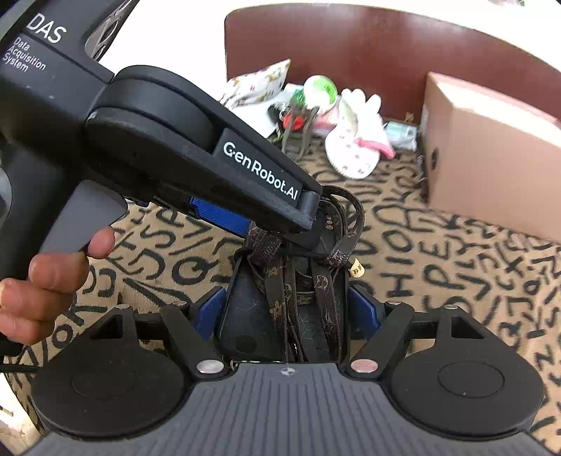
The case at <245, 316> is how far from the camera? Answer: About 123 mm.
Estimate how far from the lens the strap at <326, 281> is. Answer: About 125 mm.
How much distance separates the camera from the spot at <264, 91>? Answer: About 381 mm.
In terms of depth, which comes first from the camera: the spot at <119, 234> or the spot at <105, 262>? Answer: The spot at <105, 262>.
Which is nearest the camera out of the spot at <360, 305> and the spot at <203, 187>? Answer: The spot at <203, 187>.
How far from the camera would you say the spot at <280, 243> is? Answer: About 131 mm.
